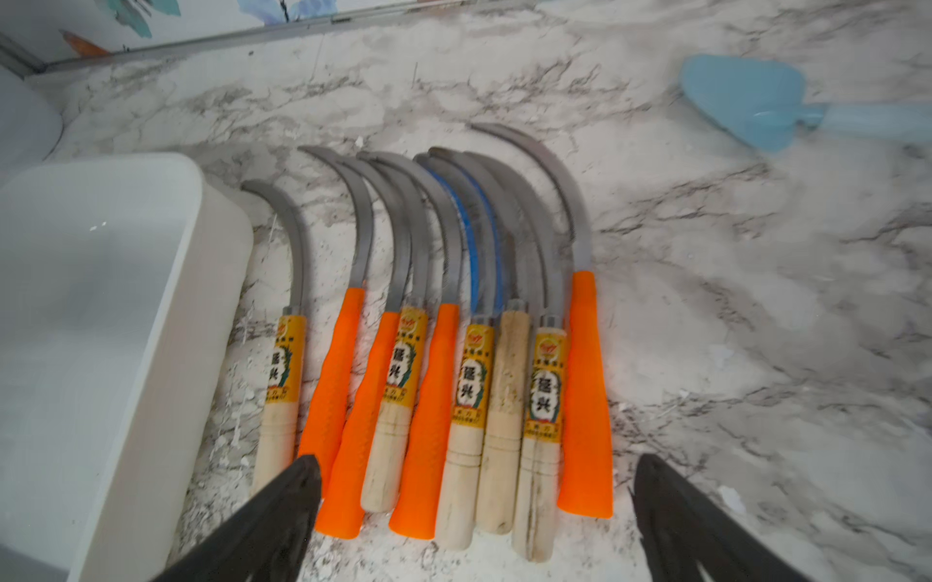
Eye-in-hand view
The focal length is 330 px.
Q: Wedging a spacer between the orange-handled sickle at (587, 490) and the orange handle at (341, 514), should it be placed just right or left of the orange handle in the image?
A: right
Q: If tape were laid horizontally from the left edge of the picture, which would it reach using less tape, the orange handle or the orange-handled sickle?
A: the orange handle
